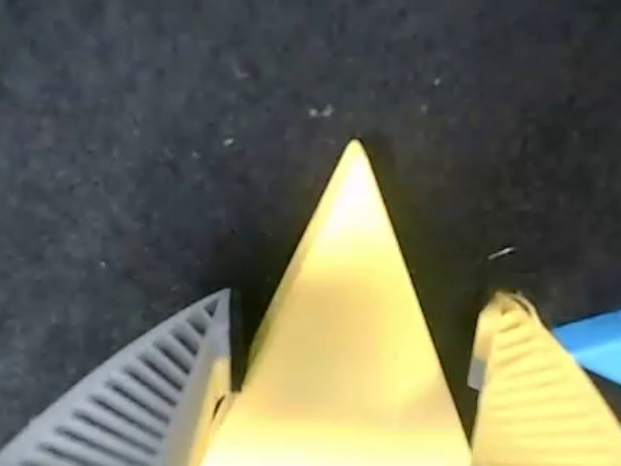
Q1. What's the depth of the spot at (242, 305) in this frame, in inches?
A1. It's 4.3 inches away.

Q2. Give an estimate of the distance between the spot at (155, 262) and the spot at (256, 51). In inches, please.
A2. Just about 1.5 inches.

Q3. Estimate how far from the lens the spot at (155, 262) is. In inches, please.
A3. About 4.2 inches.

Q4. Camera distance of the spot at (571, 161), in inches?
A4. 4.1 inches.

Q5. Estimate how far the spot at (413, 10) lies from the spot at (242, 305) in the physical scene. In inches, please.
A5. My estimate is 2.1 inches.

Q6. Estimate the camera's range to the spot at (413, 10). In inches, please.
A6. 3.6 inches.

